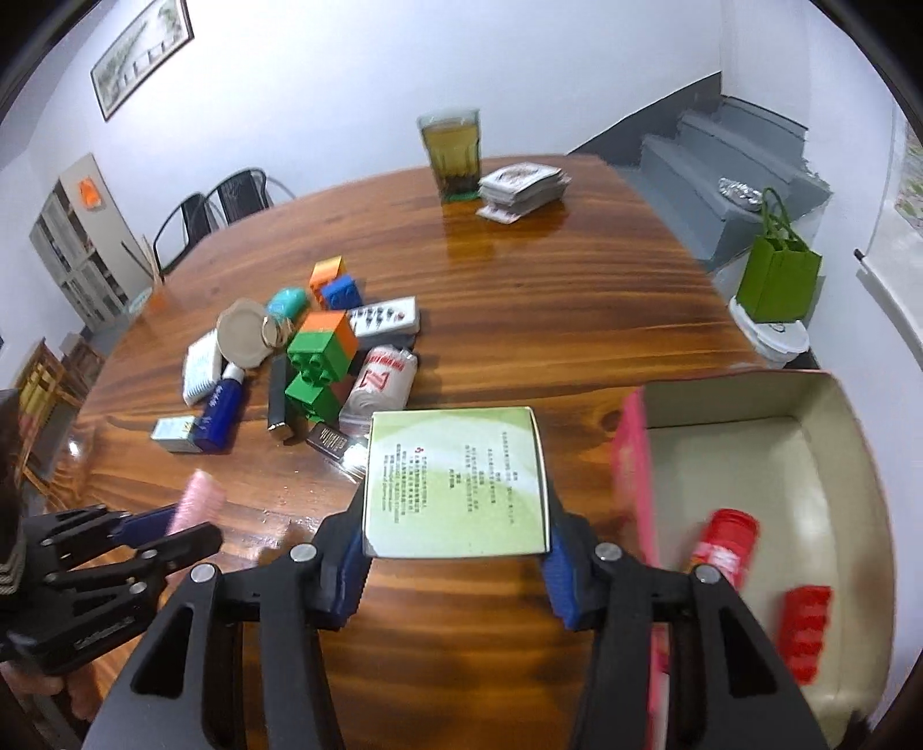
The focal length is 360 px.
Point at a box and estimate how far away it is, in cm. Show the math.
Location: (453, 480)
Endpoints: (365, 486), (545, 480)
Span in the image = √((545 - 365)² + (486 - 480)²) = 180 px
Real span ≈ 5.0 cm
Distance from the camera = focal length × real span / span in the image = 360 × 5.0 / 180 = 10.0 cm
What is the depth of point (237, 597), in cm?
6.0
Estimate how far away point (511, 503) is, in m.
0.091
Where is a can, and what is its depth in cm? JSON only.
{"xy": [725, 545], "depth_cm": 12.6}
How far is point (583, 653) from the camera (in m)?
0.136
